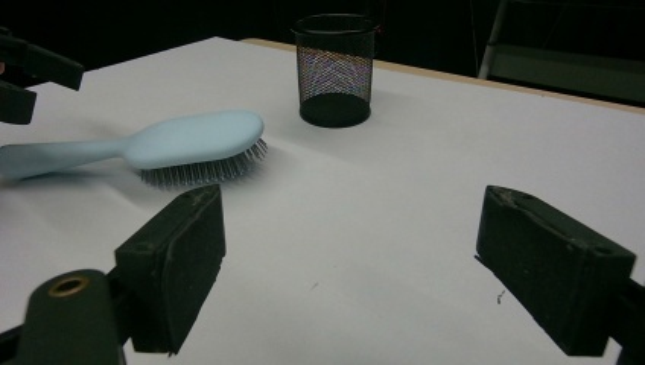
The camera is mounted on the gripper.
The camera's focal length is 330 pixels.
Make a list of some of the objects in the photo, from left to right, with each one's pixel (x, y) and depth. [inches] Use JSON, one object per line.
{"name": "light blue hairbrush", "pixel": [213, 148], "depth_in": 10.1}
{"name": "black mesh pen holder", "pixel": [335, 52], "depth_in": 12.1}

